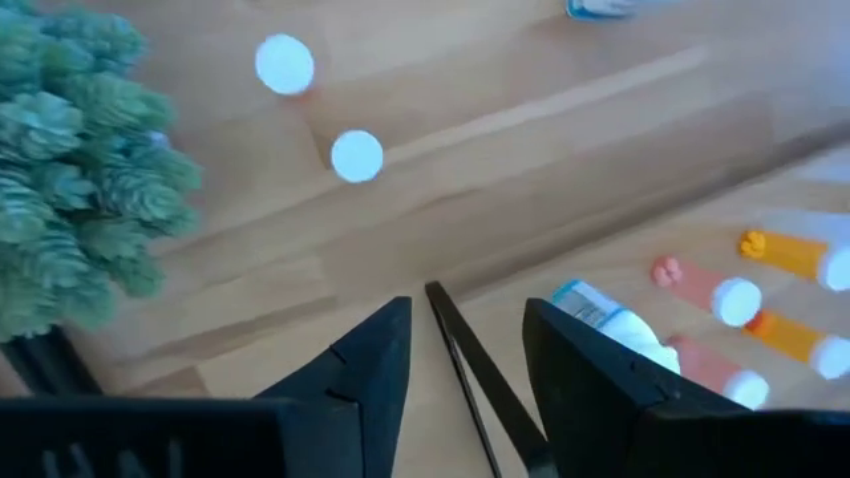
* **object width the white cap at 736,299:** 28 millimeters
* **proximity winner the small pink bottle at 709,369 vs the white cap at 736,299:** the white cap
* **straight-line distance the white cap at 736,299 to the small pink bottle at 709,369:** 77 millimeters
